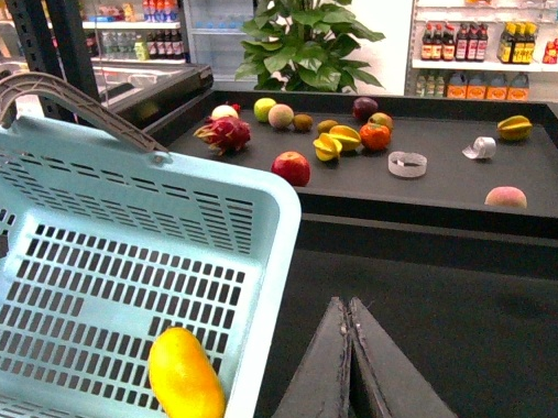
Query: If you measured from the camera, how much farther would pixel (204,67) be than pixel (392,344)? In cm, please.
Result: Approximately 150.6 cm.
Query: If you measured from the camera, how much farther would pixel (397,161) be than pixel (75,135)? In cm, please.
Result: Approximately 76.2 cm.
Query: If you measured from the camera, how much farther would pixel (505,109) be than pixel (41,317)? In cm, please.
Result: Approximately 82.6 cm.
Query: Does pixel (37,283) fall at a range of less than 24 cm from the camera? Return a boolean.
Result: False
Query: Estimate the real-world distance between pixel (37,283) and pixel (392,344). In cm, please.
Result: Approximately 57.3 cm.
